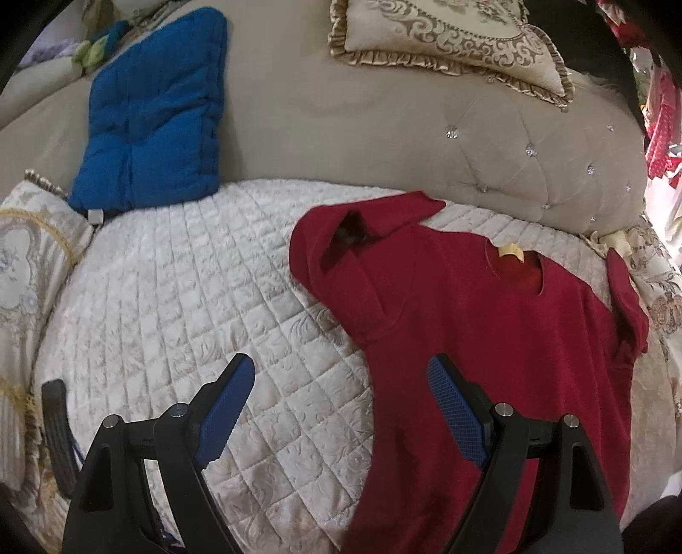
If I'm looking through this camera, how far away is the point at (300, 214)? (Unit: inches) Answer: Its depth is about 15.2 in.
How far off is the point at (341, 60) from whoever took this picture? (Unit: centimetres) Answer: Estimated at 32.9 cm.
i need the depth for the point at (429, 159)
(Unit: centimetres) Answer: Around 40.5 cm.
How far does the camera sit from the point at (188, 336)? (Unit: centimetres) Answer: Close to 23.5 cm.
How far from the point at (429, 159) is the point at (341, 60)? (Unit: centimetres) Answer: I get 24.0 cm.
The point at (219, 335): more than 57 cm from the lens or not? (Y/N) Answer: N.
